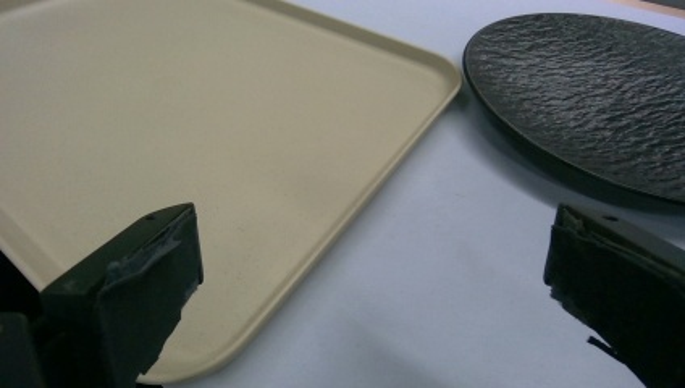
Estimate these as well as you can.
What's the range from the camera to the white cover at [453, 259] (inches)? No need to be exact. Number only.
7

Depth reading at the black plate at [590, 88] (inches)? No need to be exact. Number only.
10

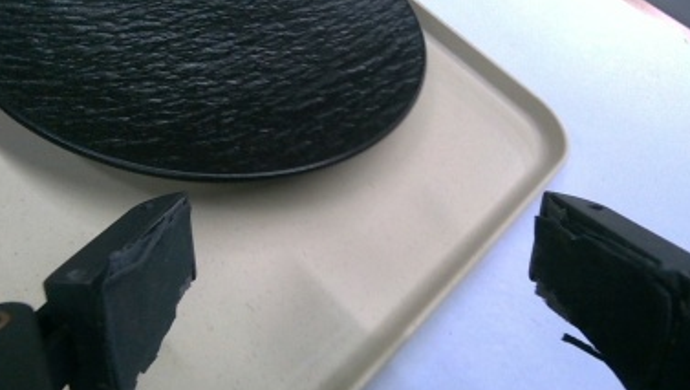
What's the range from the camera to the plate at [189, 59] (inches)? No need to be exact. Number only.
7

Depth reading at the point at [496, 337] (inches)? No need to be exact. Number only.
6

